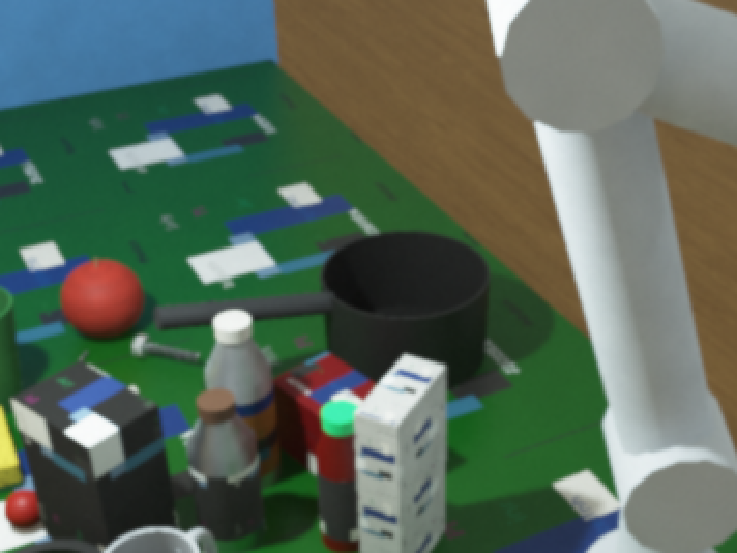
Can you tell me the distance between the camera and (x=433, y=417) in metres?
0.934

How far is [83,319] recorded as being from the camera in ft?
4.108

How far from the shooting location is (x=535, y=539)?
1.008 m

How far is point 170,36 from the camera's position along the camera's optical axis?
186.5 cm

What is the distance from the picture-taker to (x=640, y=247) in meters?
0.729

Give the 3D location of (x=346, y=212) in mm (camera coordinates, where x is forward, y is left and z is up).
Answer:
(1514, 26, 80)

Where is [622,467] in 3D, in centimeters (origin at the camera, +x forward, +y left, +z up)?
(84.0, -18.1, -13.6)

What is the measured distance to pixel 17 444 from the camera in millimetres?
1145

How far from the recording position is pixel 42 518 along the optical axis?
3.366 ft

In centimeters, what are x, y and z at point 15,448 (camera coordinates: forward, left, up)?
(114.0, 32.7, -16.0)

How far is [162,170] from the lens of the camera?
162.4 cm

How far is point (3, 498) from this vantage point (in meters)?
1.081
